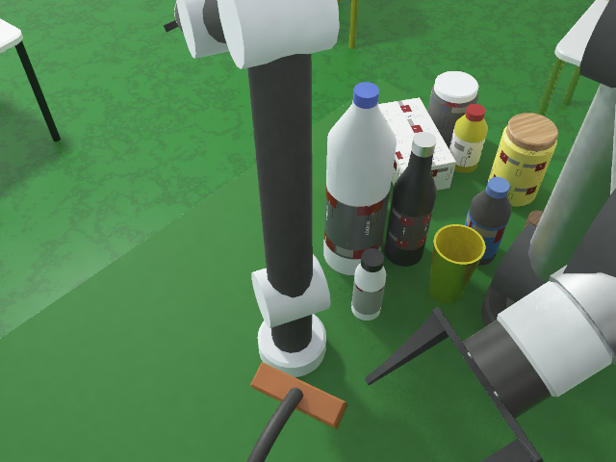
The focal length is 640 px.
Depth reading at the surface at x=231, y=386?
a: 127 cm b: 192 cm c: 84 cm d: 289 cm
c
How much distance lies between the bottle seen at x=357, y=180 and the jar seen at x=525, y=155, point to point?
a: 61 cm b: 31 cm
b
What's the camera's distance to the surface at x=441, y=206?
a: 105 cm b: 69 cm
a
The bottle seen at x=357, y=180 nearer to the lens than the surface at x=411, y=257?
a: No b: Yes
b
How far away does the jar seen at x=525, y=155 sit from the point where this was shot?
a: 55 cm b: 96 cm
b
